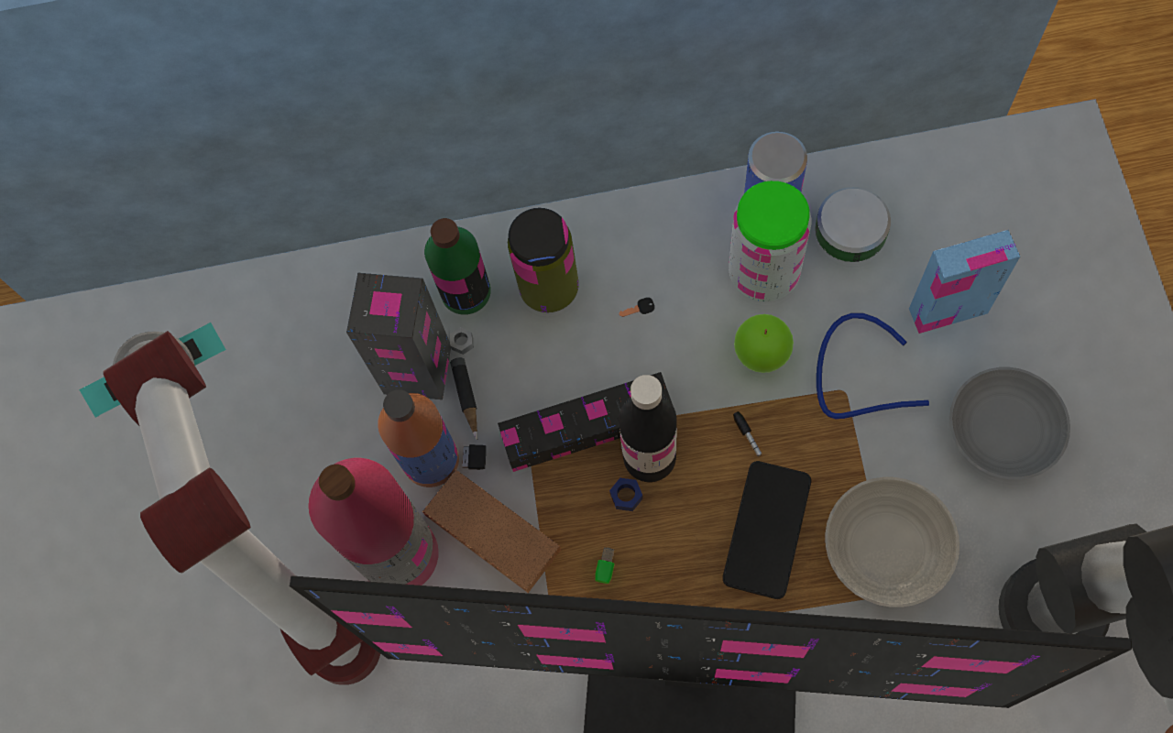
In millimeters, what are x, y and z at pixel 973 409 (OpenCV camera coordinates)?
(435, 48, 1532)

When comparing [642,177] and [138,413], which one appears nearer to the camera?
[138,413]

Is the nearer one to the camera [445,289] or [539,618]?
[539,618]

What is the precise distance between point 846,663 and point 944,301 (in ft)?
1.689

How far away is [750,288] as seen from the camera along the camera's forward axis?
5.139ft

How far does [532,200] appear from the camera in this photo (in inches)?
78.60

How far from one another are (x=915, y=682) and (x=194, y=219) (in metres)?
1.171

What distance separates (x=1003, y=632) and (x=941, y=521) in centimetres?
51.4

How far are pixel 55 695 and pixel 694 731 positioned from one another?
69.5 centimetres

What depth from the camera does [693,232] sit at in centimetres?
163.5

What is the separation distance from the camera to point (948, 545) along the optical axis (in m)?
1.461

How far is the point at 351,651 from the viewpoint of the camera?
142.3 centimetres

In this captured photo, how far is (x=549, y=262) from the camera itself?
4.863 feet

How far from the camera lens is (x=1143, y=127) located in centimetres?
235.4

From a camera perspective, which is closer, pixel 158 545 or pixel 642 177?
pixel 158 545

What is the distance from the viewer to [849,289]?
1.598m

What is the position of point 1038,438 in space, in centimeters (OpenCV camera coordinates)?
(50.3, 8.0, 151.7)
